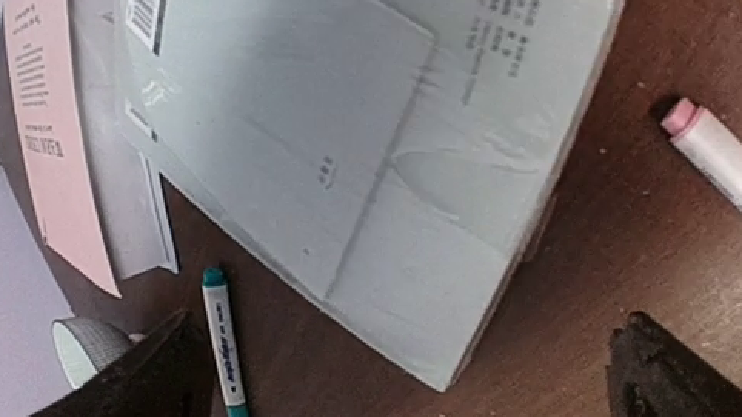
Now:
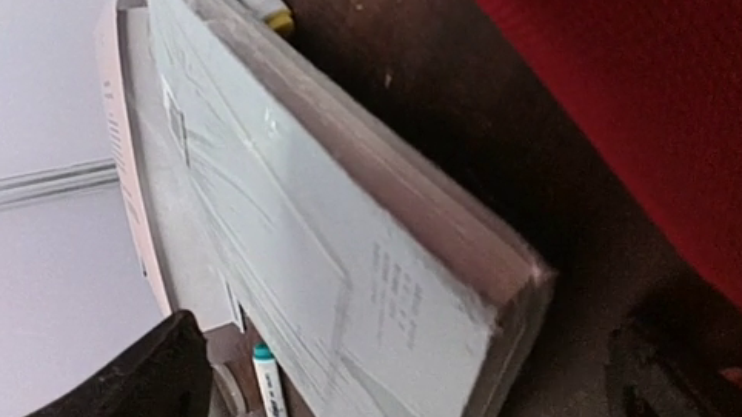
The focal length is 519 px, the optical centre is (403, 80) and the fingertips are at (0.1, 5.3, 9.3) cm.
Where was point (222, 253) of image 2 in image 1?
[201, 133]
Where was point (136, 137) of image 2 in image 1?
[74, 50]
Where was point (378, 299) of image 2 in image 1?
[478, 38]
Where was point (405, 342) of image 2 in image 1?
[507, 70]
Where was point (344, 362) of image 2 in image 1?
[393, 167]
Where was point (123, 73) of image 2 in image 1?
out of view
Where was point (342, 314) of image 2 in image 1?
[417, 88]
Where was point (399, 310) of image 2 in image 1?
[507, 33]
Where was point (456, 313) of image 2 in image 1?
out of view
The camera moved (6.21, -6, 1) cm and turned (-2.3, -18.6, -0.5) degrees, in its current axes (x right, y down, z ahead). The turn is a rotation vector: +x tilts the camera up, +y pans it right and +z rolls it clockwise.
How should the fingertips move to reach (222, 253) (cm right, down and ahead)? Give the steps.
Match in image 1: (201, 133)
Lens distortion: large, but it has little effect on this depth
Corrected for the turn = (201, 133) rotated by (2.3, 18.6, 0.5) degrees = (379, 108)
Disparity in x = 379 - 222 = 157 px
Pixels from centre = 379 - 403 = -24 px
Depth = (focal length * move right - pixels from centre * move ahead) / disparity = (519 * 6.21 - (-24) * 1) / 157 = (3222.99 - (-24)) / 157 = 3246.99 / 157 = 20.7 cm
Right of the camera: about -7.8 cm
Down from the camera: about 7.4 cm
From the fingertips = (right, down, depth) - fingertips = (-7.8, 7.4, 20.7) - (0.1, 5.3, 9.3) = (-7.9, 2.1, 11.4) cm
If I closed now, would that point be between the fingertips? no
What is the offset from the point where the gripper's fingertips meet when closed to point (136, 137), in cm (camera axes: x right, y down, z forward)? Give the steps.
Match in image 1: (74, 50)
Lens distortion: too large to triangulate
Depth: about 26.6 cm
Right of the camera: about -15.2 cm
Down from the camera: about 3.2 cm
From the fingertips = (right, down, depth) - fingertips = (-15.2, 3.2, 26.6) - (0.1, 5.3, 9.3) = (-15.3, -2.1, 17.3) cm
If I closed now, would that point be between the fingertips? no
